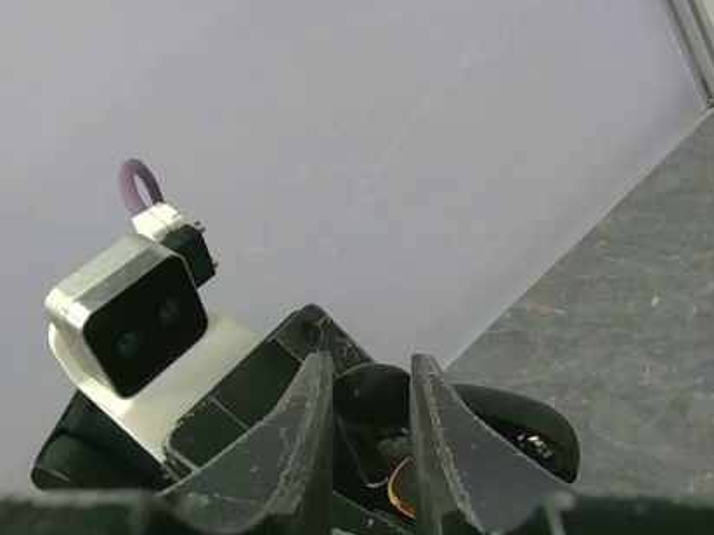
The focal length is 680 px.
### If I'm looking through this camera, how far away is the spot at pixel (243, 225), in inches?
The spot at pixel (243, 225) sits about 26.8 inches away.

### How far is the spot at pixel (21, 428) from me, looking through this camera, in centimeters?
About 64.8 centimeters.

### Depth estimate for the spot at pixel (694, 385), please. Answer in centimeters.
50.5 centimeters, roughly.

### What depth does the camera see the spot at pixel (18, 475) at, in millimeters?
Around 656 millimeters.

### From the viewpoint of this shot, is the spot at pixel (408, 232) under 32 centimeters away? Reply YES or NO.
NO.

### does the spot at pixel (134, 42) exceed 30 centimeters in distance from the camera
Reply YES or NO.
YES.

